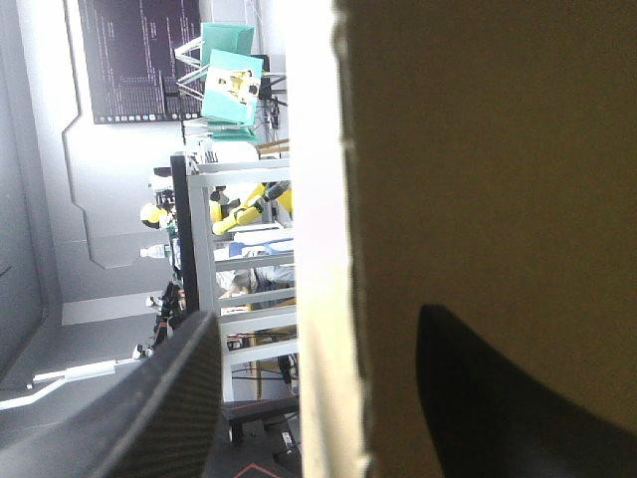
**Can you tell if the spot at pixel (417, 267) is closer to the camera than the spot at pixel (566, 421)? (yes/no)**
No.

**What is the depth value of the spot at pixel (233, 66)? Use centimetres. Roughly is fine.**
310 cm.

**The spot at pixel (400, 159): less than 8 cm from camera? (yes/no)**
No.

**How far does the spot at pixel (511, 160) lie from the point of view of this shot? Use centimetres. Roughly is fine.**
14 cm.

**Work out how far the spot at pixel (37, 418) is from the camera's viewpoint. Use centimetres. Roughly is fine.**
363 cm.

**Where along the depth axis is the spot at pixel (473, 129), counting from the camera? Use centimetres. Roughly is fine.**
14 cm.

